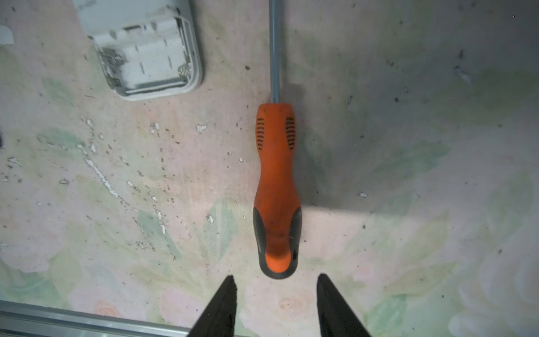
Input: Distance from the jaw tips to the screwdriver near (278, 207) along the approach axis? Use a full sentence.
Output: In the pointing direction, the distance still to close between the jaws and the screwdriver near (278, 207) is 25 mm.
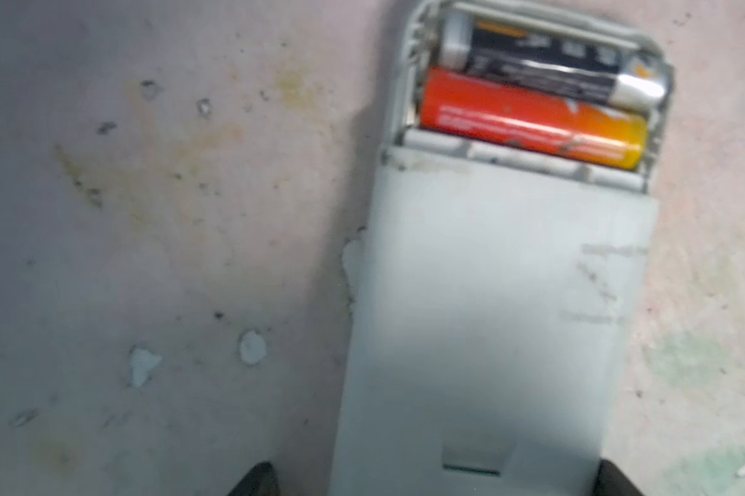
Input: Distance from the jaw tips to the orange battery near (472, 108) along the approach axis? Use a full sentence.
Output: In the pointing direction, the distance still to close between the jaws and the orange battery near (472, 108) is 15 mm.
